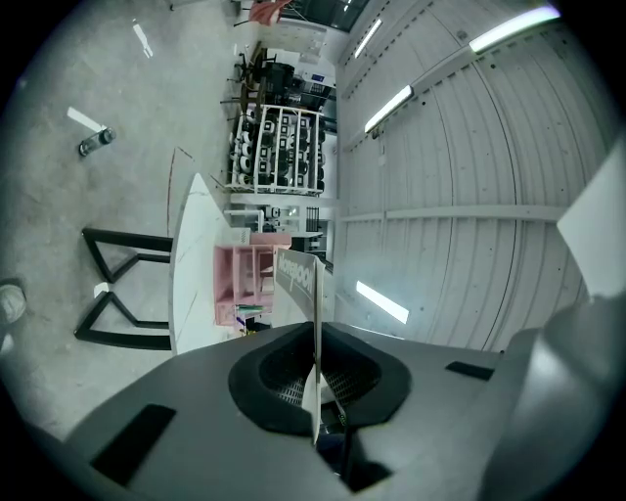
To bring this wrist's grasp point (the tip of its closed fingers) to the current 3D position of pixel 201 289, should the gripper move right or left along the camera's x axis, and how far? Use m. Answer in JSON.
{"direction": "left", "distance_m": 0.373}

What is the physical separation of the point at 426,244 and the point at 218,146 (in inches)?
140.36

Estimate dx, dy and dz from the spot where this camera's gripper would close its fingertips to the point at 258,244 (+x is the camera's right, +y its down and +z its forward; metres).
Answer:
(-0.269, -0.076, 0.559)

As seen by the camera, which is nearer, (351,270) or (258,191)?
(258,191)

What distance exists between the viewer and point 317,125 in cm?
287.2

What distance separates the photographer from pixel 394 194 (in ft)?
7.361

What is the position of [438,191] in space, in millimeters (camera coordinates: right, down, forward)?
(1581, -736, 1484)

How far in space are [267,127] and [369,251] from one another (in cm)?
355.2

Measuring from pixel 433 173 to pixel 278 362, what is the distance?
239.7 cm

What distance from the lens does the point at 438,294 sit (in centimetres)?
151.0

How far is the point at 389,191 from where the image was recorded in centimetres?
234.1

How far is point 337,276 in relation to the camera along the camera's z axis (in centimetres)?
397.8

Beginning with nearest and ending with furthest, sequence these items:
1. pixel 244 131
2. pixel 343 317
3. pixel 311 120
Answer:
pixel 244 131, pixel 311 120, pixel 343 317

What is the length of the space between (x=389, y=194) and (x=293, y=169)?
205.1 centimetres

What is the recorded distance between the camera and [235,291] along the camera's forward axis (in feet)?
1.710

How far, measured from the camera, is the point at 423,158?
1.619 meters

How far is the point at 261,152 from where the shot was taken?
2.760 metres

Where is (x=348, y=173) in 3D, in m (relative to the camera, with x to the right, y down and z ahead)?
(0.901, -1.980, 3.583)

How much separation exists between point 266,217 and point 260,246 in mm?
5955

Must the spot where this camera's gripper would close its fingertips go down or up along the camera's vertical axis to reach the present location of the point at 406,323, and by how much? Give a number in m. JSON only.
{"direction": "down", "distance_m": 0.866}

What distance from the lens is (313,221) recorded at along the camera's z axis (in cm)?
747.1

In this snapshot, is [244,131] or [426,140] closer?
[426,140]

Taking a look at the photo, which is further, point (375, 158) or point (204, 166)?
point (375, 158)

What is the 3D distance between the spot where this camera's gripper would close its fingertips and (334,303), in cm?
447.6

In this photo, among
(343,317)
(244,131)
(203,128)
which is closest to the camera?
(203,128)

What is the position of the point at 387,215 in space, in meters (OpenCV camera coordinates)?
(1.170, -0.531, 2.186)

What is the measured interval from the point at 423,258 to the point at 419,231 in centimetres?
39.0
